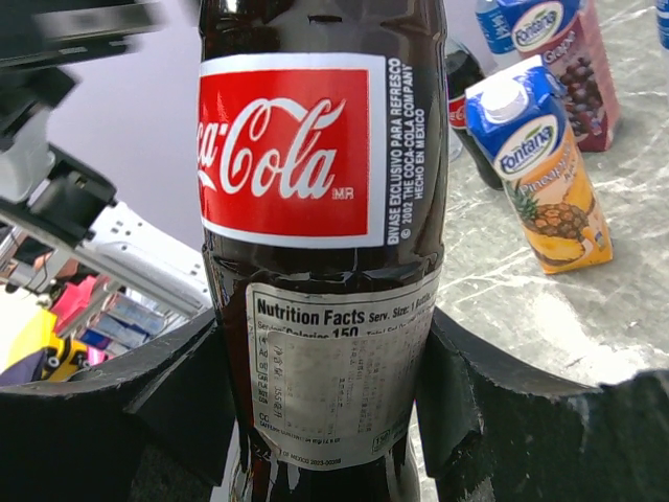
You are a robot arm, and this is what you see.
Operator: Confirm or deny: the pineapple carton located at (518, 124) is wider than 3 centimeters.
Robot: Yes
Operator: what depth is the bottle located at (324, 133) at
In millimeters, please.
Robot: 74 millimeters or so.
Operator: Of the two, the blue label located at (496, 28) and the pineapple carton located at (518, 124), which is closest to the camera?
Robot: It looks like the pineapple carton is nearer.
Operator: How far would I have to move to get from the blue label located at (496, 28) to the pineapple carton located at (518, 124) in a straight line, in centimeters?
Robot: Somewhere around 33 centimeters.
